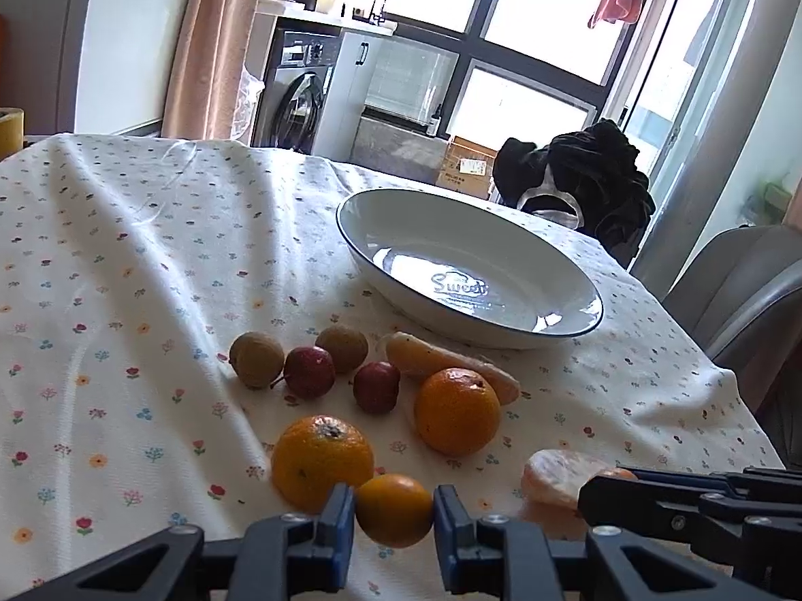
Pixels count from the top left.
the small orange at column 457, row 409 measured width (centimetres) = 4.1
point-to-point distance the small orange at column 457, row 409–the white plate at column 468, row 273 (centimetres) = 20.0
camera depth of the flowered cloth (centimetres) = 19.3
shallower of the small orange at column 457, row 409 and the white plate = small orange
